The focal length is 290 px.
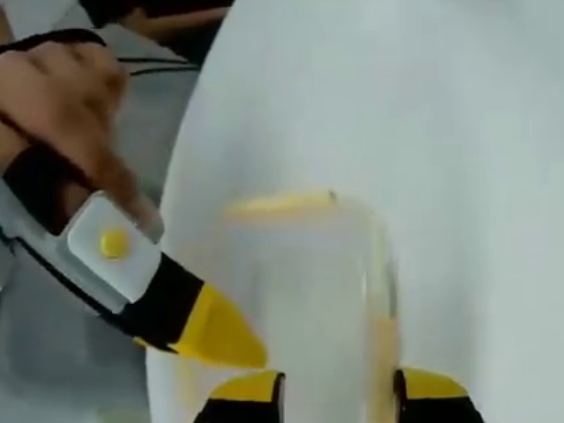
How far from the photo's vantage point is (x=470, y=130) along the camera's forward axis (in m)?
0.187

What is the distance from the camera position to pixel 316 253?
0.685 ft

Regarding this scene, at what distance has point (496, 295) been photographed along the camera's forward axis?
0.145 metres

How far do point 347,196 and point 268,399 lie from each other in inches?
6.39

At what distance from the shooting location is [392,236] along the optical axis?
0.189 metres

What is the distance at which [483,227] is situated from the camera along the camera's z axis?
6.38 inches

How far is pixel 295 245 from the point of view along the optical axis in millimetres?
218

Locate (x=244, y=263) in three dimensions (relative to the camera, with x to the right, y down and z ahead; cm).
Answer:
(-3.1, 4.2, 23.3)

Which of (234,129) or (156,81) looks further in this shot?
(156,81)

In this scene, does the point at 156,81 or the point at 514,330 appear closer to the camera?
the point at 514,330

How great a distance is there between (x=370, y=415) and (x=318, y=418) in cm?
3.8

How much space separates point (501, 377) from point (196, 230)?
278 millimetres

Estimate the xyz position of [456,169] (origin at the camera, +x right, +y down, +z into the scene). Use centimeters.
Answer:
(12.6, -3.4, 18.3)

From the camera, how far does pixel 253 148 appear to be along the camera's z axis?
269 millimetres

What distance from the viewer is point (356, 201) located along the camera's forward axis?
208 mm

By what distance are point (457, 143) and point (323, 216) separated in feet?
0.396

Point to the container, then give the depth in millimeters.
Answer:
(303, 279), 207 millimeters

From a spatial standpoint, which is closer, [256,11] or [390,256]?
[390,256]
